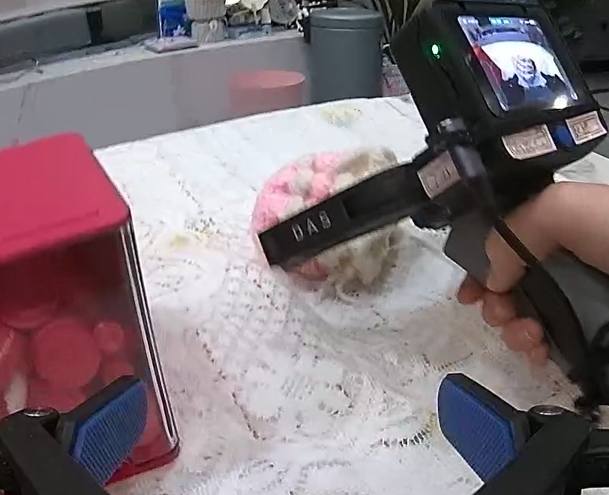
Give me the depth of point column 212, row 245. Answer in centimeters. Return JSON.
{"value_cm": 37.4}
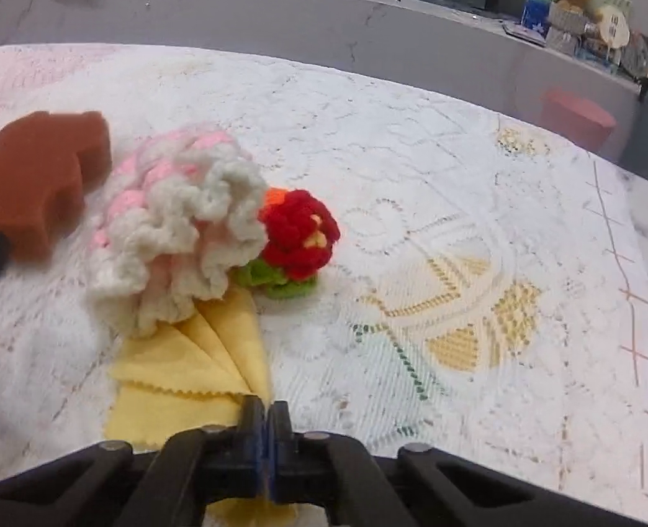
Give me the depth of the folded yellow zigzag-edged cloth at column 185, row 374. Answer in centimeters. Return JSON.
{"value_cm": 16.9}
